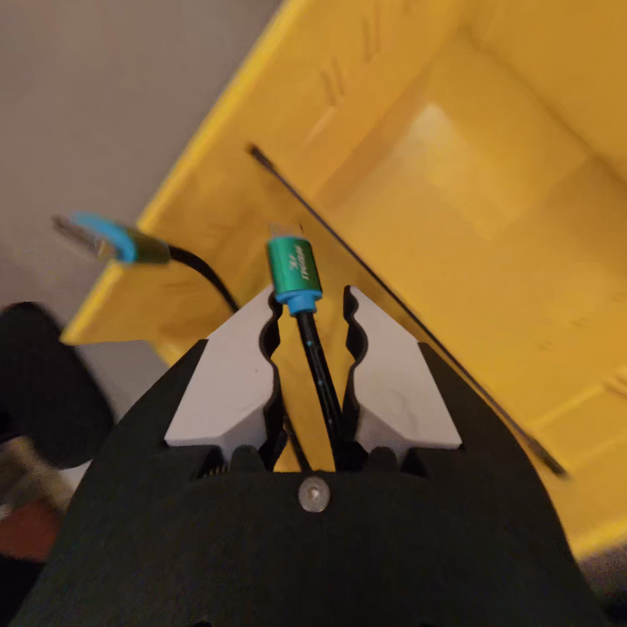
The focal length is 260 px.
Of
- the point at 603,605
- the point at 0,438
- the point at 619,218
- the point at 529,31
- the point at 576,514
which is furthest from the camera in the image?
the point at 0,438

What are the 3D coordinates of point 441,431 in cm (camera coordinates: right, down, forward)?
(3.2, 2.9, 6.5)

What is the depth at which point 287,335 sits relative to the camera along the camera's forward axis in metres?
0.218

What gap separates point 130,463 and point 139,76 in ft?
0.940

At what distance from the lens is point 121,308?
0.143 metres

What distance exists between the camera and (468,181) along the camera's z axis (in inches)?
6.61

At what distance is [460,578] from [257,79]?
0.468ft

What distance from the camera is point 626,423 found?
0.362 ft

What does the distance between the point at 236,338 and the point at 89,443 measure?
30.2cm

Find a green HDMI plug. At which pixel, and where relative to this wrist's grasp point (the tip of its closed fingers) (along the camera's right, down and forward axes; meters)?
(294, 266), offset (-0.009, -0.005, -0.042)

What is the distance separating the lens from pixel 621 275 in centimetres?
15.9

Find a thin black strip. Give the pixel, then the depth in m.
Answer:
(377, 277), 0.135 m

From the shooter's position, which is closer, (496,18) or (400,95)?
(496,18)

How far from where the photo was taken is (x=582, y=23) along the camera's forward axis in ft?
0.360

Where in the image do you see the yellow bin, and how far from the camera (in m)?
[441, 203], 0.174 m

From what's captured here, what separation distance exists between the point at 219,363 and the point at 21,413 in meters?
0.363

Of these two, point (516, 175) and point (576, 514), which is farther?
point (516, 175)

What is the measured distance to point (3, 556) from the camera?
0.922ft

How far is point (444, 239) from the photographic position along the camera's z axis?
17.7 cm

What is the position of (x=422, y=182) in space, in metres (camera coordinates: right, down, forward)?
(0.072, -0.087, 0.174)
